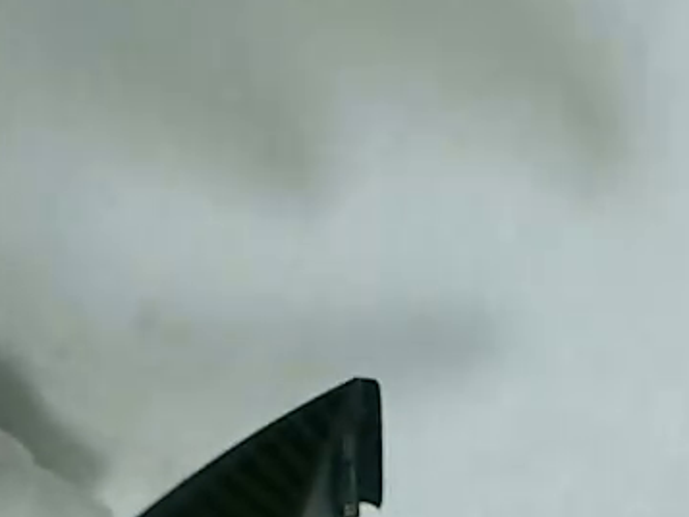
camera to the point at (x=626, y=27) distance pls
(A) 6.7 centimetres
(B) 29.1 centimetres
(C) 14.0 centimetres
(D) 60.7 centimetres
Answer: C
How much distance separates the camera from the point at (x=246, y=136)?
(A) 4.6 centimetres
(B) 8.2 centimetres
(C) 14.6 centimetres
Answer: C
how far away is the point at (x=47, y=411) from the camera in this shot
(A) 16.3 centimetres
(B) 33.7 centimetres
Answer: A
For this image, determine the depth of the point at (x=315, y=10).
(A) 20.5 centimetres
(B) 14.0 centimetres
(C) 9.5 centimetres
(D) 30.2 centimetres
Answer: B
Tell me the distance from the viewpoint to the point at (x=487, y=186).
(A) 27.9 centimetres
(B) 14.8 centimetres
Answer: B
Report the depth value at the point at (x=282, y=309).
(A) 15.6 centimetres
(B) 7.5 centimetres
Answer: A
